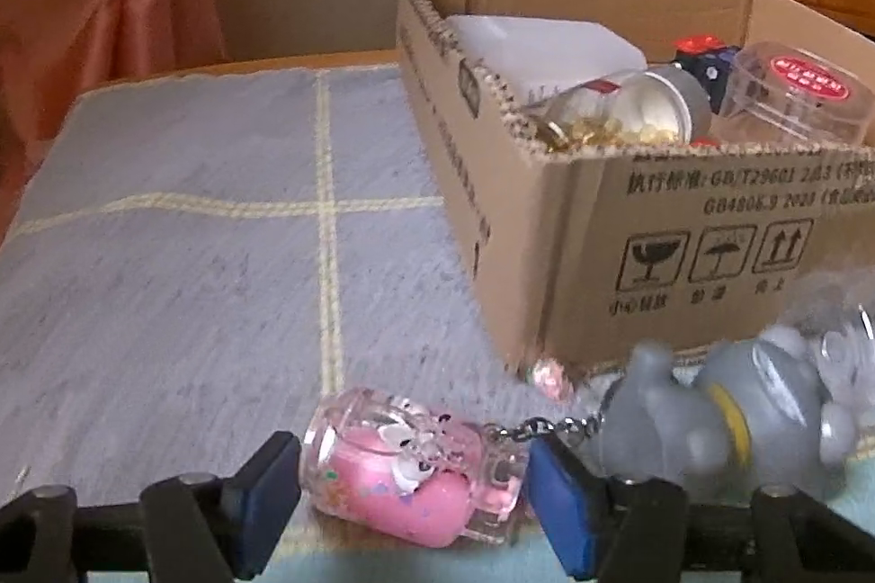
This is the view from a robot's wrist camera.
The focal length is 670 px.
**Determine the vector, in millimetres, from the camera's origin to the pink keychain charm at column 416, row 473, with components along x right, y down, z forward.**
(0, 37, 133)

